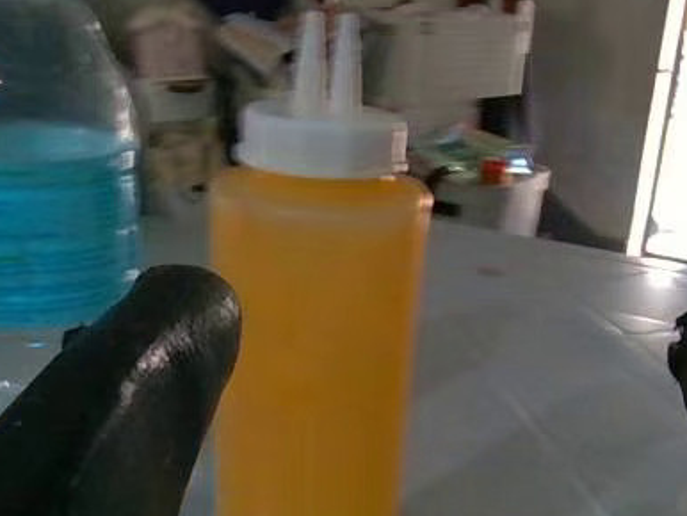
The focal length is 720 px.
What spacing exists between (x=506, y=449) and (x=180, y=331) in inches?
11.29

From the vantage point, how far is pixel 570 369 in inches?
16.89

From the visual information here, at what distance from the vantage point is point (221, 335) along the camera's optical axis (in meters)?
0.094

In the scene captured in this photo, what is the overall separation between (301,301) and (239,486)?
0.191 ft

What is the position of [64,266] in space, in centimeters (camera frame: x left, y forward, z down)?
(8.3, 22.3, 0.3)

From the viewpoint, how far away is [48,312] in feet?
0.736

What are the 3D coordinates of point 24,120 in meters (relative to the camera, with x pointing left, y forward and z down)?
(0.090, 0.211, -0.039)

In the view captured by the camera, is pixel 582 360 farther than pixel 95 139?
Yes

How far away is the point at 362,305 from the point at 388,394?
0.093 feet

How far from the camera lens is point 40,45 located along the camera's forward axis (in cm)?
21.4

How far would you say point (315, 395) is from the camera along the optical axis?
174 mm

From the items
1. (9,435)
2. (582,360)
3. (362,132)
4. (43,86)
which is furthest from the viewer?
(582,360)

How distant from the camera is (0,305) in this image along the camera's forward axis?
22.1 centimetres

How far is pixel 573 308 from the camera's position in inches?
20.74

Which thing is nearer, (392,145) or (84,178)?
(392,145)

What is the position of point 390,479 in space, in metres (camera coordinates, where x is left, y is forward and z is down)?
(-0.013, 0.195, 0.061)

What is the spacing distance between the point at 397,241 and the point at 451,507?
0.171 metres

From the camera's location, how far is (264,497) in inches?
7.33

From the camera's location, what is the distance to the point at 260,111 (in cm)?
17.1

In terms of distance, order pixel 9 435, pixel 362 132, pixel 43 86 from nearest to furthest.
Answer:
pixel 9 435 → pixel 362 132 → pixel 43 86

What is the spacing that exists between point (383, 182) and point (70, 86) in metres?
0.105

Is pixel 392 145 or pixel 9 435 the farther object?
pixel 392 145

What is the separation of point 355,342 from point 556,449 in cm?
21.0
